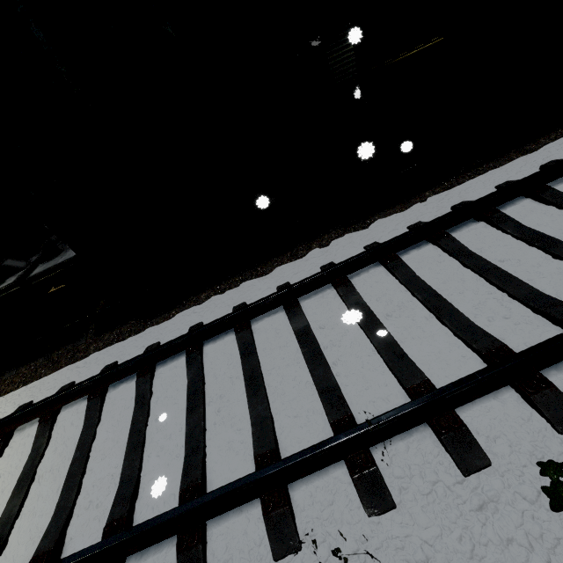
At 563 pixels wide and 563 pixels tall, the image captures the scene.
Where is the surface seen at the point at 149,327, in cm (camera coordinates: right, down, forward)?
(-244, 85, 519)

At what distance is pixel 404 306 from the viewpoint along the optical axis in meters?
3.40

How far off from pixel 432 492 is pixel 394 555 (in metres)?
0.49

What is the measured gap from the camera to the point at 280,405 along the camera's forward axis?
3006 millimetres

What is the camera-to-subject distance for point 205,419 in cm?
320

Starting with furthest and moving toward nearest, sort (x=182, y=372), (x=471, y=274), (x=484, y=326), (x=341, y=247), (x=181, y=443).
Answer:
(x=341, y=247)
(x=182, y=372)
(x=471, y=274)
(x=181, y=443)
(x=484, y=326)

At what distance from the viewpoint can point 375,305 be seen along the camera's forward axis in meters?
3.57

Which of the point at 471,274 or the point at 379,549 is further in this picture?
the point at 471,274

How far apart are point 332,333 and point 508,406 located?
174 centimetres

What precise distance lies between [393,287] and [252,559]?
306 centimetres

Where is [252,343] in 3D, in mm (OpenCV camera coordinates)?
(-391, 822, 3730)

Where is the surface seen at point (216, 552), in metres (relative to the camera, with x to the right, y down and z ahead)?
(-0.51, 2.15, 2.23)

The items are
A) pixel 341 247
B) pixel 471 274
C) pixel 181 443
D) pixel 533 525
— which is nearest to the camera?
pixel 533 525

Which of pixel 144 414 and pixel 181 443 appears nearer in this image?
pixel 181 443

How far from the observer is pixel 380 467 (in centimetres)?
228

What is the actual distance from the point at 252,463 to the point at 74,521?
1.96m

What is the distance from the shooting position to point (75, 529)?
9.11ft

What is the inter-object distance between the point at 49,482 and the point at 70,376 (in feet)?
6.27

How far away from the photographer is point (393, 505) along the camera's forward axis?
207cm

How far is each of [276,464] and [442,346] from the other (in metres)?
1.97

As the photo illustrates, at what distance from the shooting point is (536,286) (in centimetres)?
301

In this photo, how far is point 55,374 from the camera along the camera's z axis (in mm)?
5109
